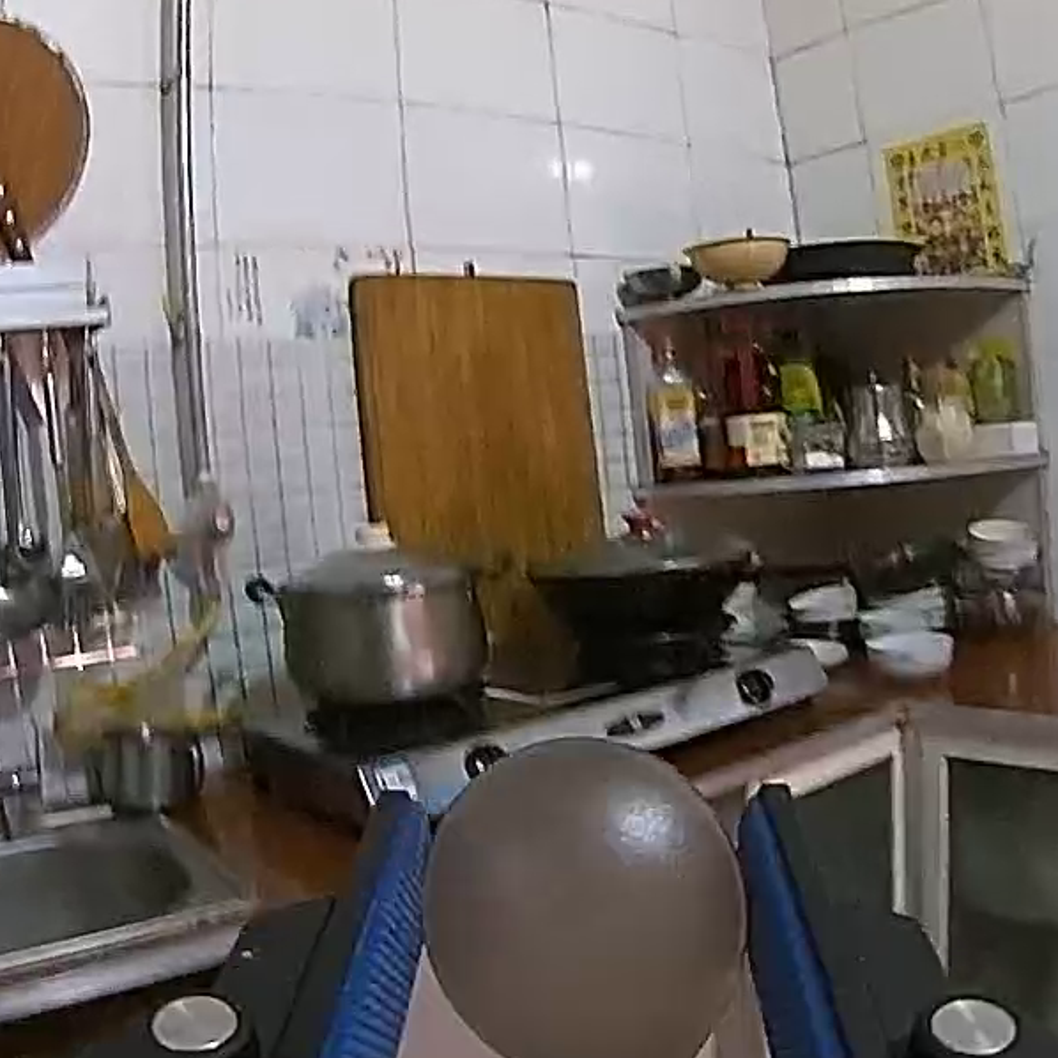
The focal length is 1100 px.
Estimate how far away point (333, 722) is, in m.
1.25
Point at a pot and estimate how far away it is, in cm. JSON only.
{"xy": [377, 620], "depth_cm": 121.0}
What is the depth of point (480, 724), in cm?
122.3
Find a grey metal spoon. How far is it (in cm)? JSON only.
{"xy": [582, 908], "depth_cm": 11.2}
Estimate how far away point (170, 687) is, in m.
1.39
